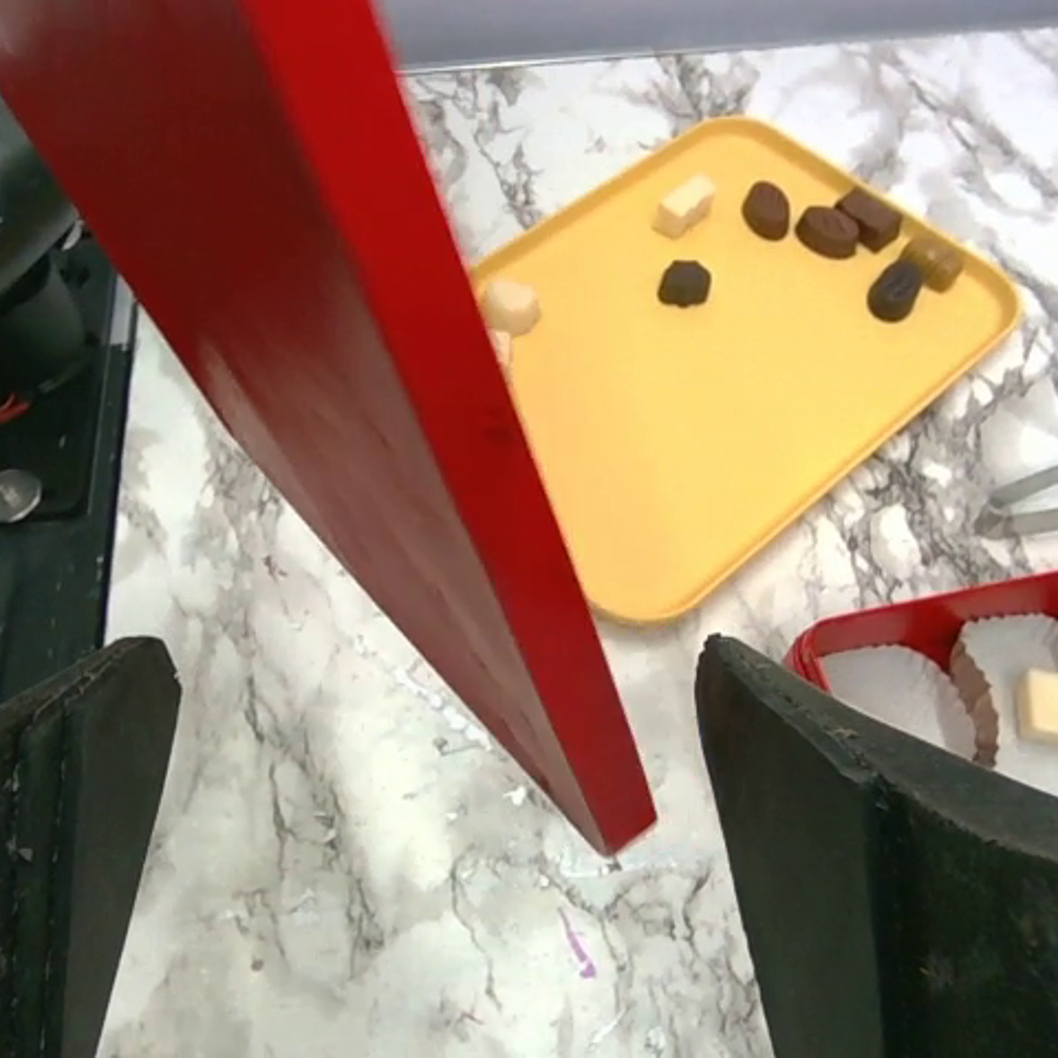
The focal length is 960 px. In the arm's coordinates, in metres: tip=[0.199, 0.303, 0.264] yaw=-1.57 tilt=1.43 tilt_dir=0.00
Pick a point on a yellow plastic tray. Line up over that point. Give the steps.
Yellow plastic tray: pixel (704, 408)
Spot straight below the gripper: (432, 656)
Offset right in the image ~ 0.125 m
Offset up in the image ~ 0.248 m
Image right, in the arm's axes = (cos(yaw), sin(yaw)) = (cos(-1.57), sin(-1.57)) = (0.001, -1.000)
Image up, in the arm's axes = (-sin(yaw), cos(yaw)) = (1.000, 0.001)
Move = offset right * image right + offset up * image up = 0.125 * (0.001, -1.000) + 0.248 * (1.000, 0.001) = (0.248, -0.125) m
New position = tip + move = (0.199, 0.303) + (0.248, -0.125) = (0.447, 0.178) m
Distance to move = sqrt(0.248**2 + (-0.125)**2) = 0.278 m
Lined up already (within 0.02 m)? 0.278 >= 0.02, so no
